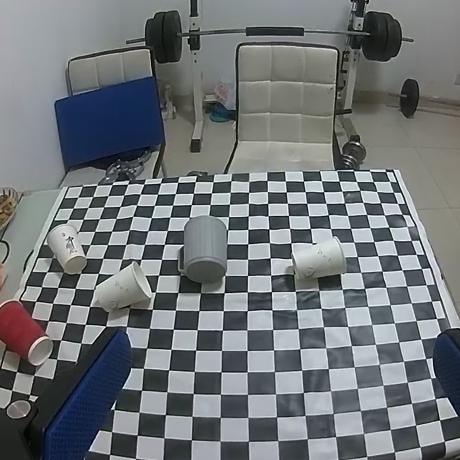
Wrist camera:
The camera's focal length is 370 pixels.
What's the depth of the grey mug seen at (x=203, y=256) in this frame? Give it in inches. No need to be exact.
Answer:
Maybe 25 in.
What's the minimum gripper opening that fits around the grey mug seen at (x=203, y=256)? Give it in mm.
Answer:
Something like 86 mm.
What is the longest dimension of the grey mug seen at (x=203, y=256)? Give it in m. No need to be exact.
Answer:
Maybe 0.13 m.
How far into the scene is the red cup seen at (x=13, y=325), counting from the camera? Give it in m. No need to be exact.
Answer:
0.51 m or so.
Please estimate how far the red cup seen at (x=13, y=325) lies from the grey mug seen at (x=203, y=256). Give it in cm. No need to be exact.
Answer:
~39 cm
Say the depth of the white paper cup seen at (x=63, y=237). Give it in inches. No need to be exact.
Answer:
About 26 in from the camera.
